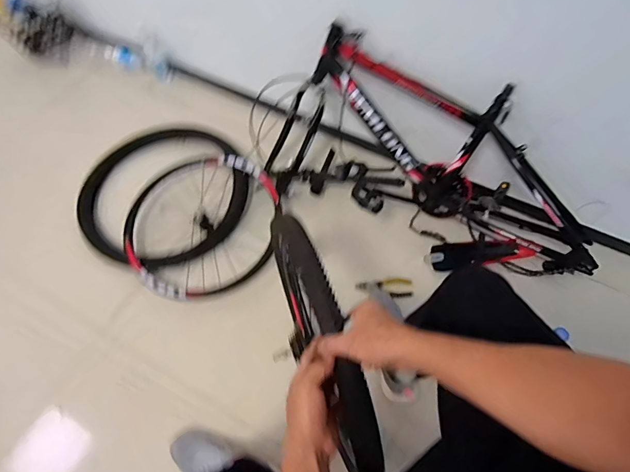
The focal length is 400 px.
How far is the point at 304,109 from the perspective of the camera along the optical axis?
1352 mm

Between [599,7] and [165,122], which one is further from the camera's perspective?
[165,122]

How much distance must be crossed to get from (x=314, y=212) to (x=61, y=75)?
1199 mm

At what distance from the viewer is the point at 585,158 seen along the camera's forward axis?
1.002m

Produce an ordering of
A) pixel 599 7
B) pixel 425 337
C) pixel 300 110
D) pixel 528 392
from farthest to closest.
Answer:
pixel 300 110, pixel 599 7, pixel 425 337, pixel 528 392

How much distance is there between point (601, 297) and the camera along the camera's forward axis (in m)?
1.116

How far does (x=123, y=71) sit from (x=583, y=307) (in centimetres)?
178.7

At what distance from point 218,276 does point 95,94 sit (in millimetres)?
996

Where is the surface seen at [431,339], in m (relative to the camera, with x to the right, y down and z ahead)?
(0.128, 0.115, 0.438)

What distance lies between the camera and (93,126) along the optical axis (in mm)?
1463

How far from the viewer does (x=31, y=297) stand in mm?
1110

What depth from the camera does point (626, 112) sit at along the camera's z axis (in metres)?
0.816

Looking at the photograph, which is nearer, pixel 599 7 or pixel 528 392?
pixel 528 392

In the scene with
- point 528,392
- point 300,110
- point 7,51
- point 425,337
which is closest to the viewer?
point 528,392

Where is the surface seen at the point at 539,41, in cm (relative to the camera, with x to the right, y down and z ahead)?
(43.8, -37.9, 78.3)

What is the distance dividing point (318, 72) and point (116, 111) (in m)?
0.839

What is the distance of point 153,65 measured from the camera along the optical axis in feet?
4.963

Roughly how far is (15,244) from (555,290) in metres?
1.565

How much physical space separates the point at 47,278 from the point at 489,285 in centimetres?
114.4

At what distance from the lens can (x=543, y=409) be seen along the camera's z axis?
0.344m

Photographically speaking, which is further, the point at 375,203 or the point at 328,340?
the point at 375,203

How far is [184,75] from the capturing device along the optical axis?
1560 mm

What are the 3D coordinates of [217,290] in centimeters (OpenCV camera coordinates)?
(-26.8, 15.0, 109.2)
